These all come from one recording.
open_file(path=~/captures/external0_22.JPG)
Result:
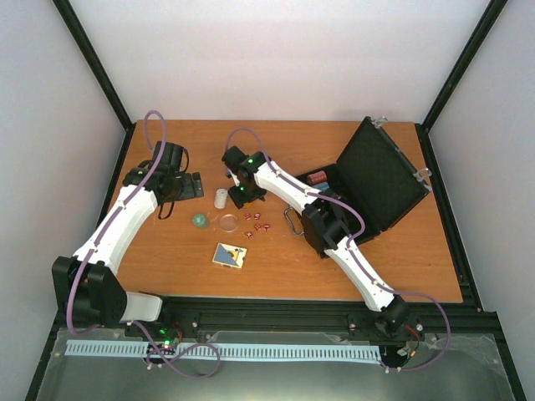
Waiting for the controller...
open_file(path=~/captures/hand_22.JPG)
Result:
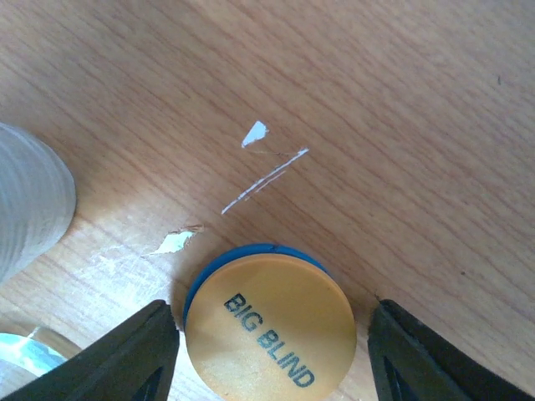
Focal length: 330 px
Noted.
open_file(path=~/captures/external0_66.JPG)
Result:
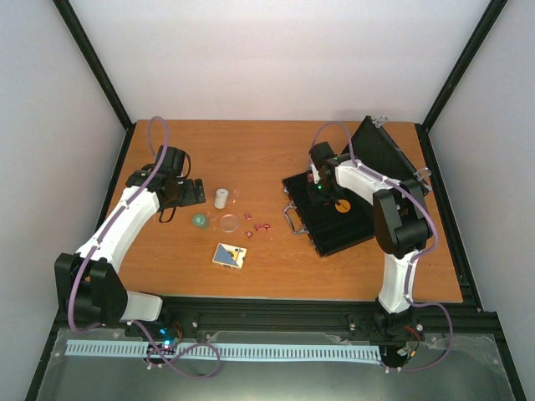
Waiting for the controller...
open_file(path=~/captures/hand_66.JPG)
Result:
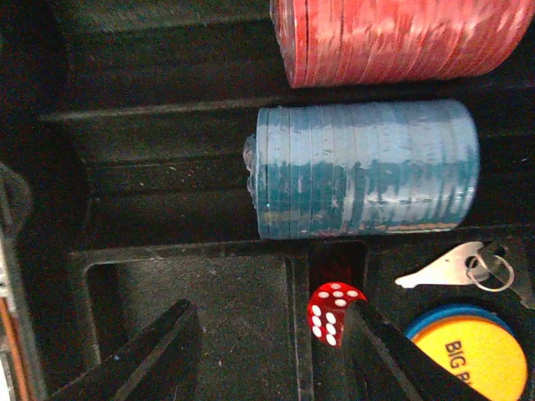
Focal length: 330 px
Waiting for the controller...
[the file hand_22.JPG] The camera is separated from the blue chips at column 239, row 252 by 9.2 cm.
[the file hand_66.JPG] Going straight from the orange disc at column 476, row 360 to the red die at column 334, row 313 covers 6.6 cm.
